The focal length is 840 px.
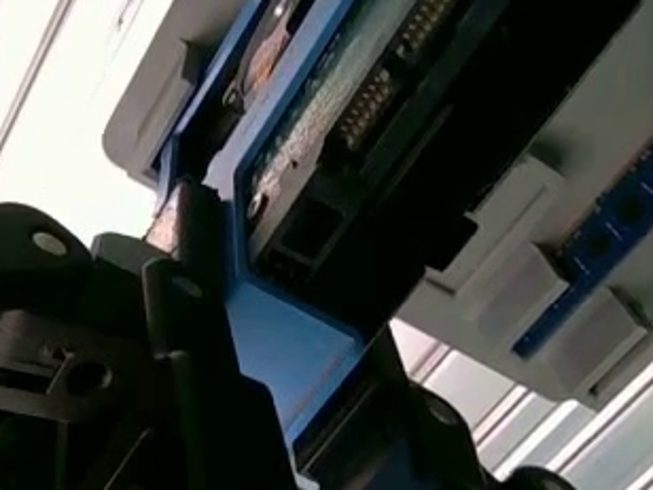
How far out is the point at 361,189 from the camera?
0.128 metres

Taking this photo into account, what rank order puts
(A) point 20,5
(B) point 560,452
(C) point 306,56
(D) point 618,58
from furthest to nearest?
(B) point 560,452 > (D) point 618,58 > (A) point 20,5 > (C) point 306,56

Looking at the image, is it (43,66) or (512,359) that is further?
(512,359)

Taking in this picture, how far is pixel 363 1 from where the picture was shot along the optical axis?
0.143 m

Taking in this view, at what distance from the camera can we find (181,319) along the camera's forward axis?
0.347 feet

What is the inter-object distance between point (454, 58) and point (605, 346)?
21.0cm

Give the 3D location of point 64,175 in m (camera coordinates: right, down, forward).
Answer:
(-0.090, -0.024, 0.283)

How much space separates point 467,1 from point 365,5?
0.026m

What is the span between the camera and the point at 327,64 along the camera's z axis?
14.7 centimetres

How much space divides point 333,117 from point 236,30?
11.8 centimetres

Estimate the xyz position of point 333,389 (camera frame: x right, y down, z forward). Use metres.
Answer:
(0.001, 0.024, 0.138)

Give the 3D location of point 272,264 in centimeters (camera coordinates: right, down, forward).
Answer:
(-0.9, 0.3, 13.3)

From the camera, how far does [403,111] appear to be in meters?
0.124

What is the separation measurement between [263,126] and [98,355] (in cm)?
6.6

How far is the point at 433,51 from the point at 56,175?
0.194 m

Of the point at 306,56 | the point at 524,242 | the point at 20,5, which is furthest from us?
the point at 524,242

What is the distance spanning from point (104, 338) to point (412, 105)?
0.177 feet

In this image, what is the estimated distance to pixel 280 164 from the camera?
0.477 feet

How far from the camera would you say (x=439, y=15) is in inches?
4.73

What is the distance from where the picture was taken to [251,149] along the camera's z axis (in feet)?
0.529

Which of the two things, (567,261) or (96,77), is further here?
(567,261)

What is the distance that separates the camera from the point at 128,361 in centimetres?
11.0

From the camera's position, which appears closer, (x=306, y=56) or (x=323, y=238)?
(x=323, y=238)
